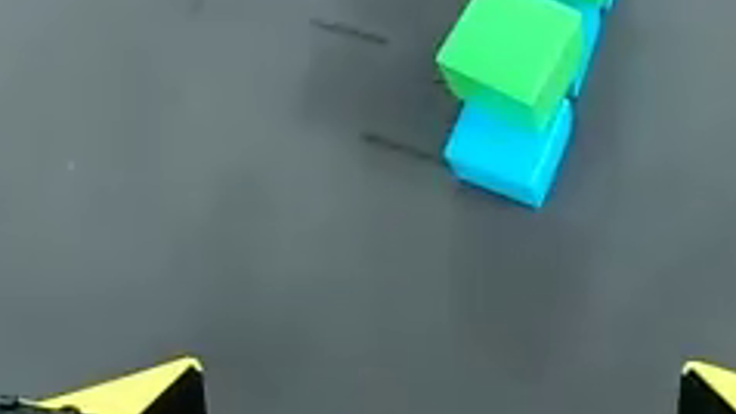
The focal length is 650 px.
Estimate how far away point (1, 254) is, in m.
0.261
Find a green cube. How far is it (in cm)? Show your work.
Pixel: (508, 57)
Edges: (455, 27), (569, 75)
Apparent size = sqrt((569 - 455)^2 + (75 - 27)^2) = 124 px
True size: about 3.3 cm
Distance from the camera = focal length * true size / apparent size = 650 * 3.3 / 124 = 17.3 cm
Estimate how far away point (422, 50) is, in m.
0.242
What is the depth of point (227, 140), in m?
0.250
